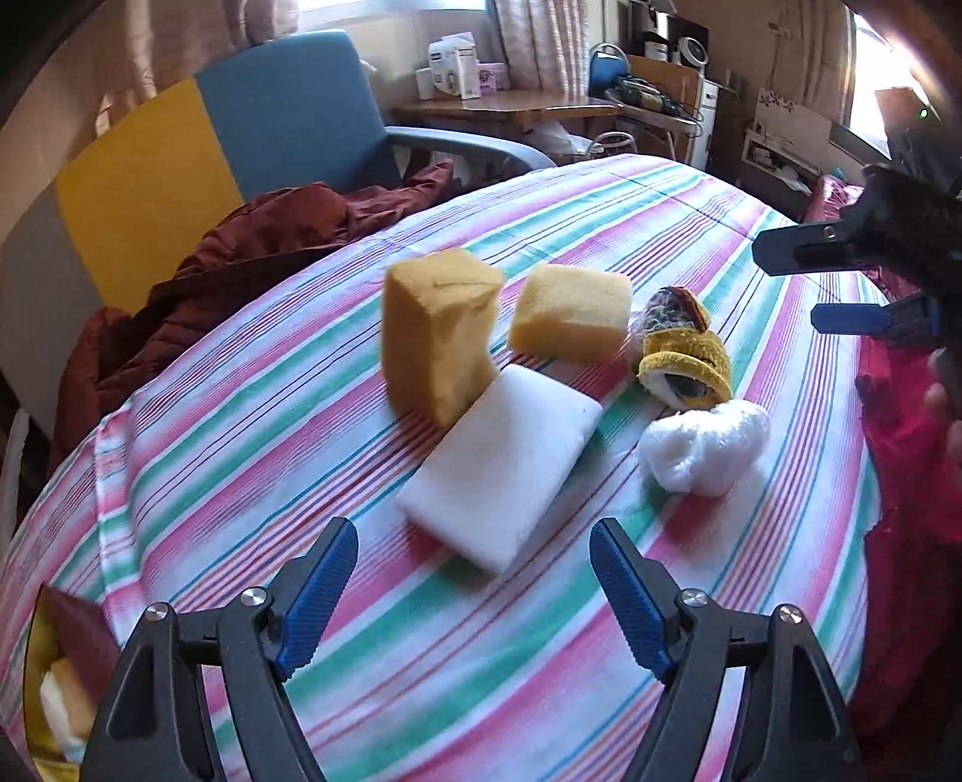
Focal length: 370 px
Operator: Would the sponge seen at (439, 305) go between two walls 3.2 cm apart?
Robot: No
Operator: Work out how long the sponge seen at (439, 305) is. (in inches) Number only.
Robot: 3.4
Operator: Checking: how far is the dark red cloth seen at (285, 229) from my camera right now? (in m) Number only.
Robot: 0.356
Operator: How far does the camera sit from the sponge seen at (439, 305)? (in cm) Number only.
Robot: 14.6
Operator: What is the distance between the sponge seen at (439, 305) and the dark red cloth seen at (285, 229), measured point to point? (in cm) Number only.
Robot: 34.5
